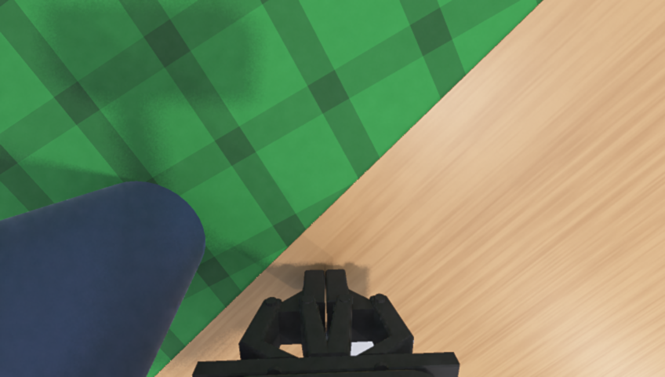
<question>So how far away from us is the cup at [95, 281] in this picture, in centimeters?</question>
<answer>8</answer>
<question>Estimate how far from the lens pixel [22, 67] is. Use centimeters.</question>
<answer>13</answer>
<question>What is the depth value of pixel [236, 283], in centimeters?</question>
<answer>16</answer>
<question>Any idea how far the cup at [95, 281] is from pixel [489, 12], in centimeters?</question>
<answer>16</answer>
<question>Pixel [161, 177] is how far from the camera, in centimeters?</question>
<answer>14</answer>
<question>Pixel [173, 172]: less than 30 cm from camera?</question>
<answer>Yes.</answer>
<question>Tell me if pixel [489, 12] is farther away than pixel [206, 337].</question>
<answer>No.</answer>
